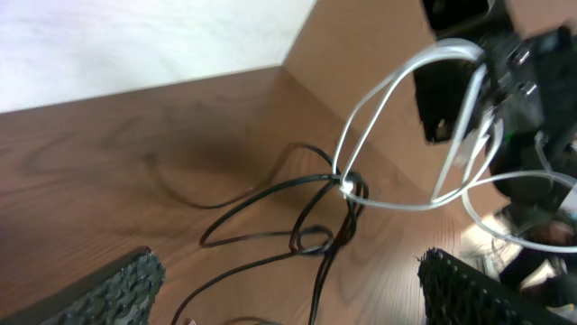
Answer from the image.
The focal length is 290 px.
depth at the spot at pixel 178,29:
0.556 m
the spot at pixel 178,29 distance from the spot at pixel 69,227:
0.393 m
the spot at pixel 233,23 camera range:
0.669 m
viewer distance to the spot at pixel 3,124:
0.405 m
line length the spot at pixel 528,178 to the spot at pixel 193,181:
0.455 m
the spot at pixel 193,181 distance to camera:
0.505 m
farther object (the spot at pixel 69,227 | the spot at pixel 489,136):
the spot at pixel 69,227
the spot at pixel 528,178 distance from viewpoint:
0.263 m
